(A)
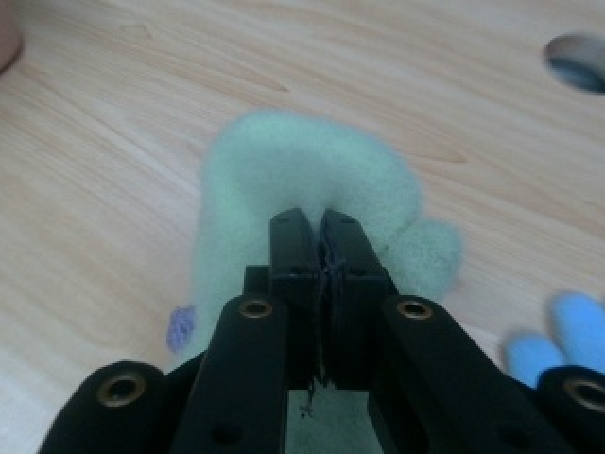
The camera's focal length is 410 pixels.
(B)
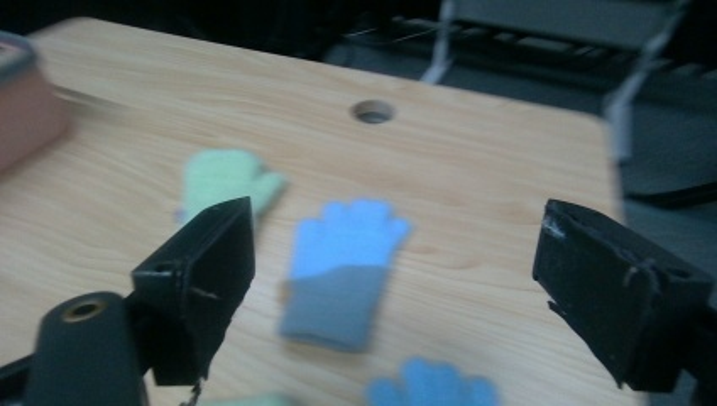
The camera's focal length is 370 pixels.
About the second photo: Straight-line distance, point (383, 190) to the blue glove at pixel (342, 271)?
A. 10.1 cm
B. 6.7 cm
A

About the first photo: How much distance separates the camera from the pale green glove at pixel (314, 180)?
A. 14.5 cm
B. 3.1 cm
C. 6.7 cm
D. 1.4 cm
A

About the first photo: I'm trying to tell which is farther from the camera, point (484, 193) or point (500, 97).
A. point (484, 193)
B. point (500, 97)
B

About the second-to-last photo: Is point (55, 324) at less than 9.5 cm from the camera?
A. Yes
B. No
B

